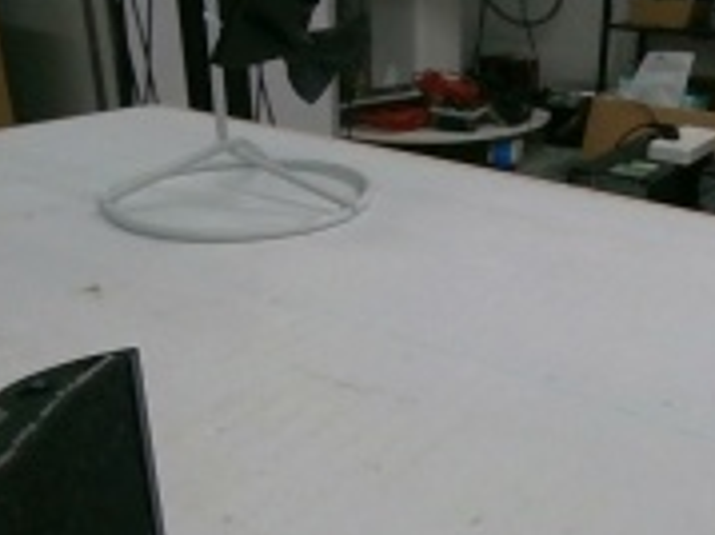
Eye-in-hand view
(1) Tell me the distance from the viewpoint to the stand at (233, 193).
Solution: 0.489 m, roughly.
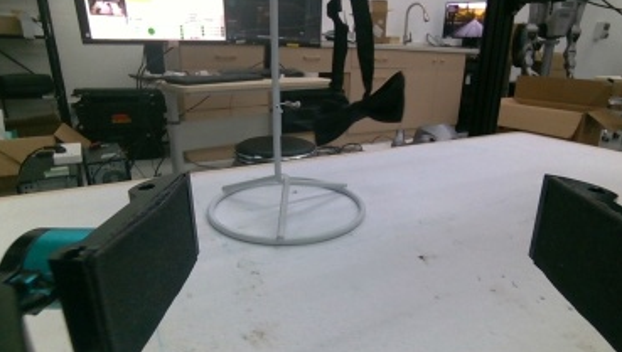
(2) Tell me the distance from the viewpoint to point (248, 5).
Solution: 1.846 m, roughly.
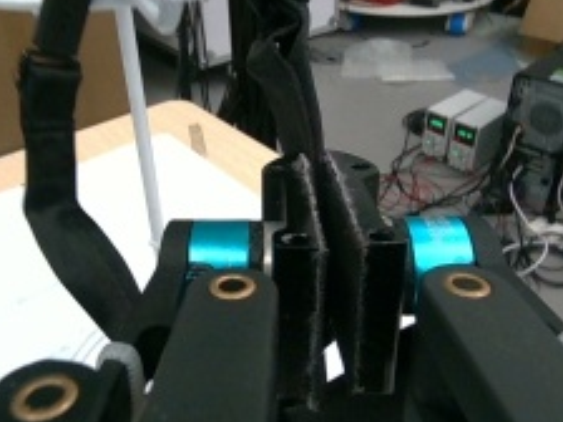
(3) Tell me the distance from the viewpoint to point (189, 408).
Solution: 0.050 m, roughly.
